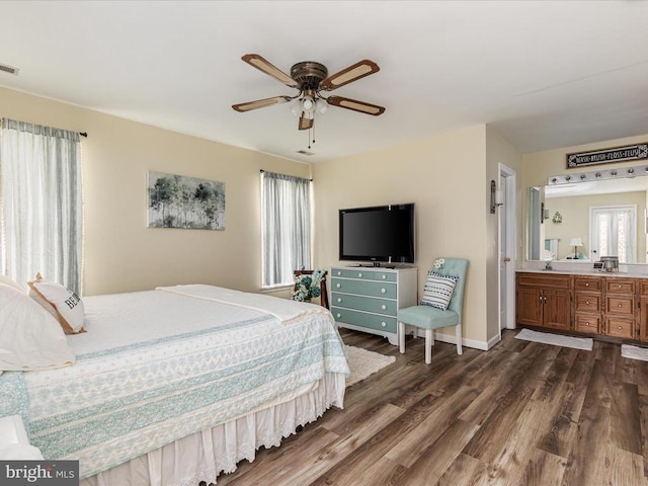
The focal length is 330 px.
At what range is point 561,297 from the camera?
4375 millimetres

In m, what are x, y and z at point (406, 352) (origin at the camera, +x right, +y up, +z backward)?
(0.93, -1.24, -3.68)

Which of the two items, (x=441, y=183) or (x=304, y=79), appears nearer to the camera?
(x=304, y=79)

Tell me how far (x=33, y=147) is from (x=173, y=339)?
8.68ft

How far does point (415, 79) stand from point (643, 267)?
3952 millimetres

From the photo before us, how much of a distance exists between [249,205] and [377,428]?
3419 mm

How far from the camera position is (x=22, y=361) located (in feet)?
4.14

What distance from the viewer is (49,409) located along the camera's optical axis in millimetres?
1235

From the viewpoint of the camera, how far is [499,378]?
3.00 m

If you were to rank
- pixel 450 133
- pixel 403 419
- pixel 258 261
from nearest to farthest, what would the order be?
1. pixel 403 419
2. pixel 450 133
3. pixel 258 261

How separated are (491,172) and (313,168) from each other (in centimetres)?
284

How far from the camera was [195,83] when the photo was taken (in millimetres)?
2754

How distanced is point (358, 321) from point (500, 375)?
1.75 m

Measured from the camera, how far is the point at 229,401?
1.74 meters

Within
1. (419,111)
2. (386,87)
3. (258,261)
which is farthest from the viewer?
(258,261)

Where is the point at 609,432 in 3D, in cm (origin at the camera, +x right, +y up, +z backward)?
(186, -124, -213)

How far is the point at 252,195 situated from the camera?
4.77 metres

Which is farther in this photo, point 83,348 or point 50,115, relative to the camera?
point 50,115

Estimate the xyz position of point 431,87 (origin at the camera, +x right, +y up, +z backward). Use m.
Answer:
(0.93, 1.34, -2.83)

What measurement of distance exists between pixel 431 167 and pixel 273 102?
251 centimetres

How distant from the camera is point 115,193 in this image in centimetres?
348

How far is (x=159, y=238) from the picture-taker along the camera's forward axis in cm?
380

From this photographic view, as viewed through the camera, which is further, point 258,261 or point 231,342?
point 258,261
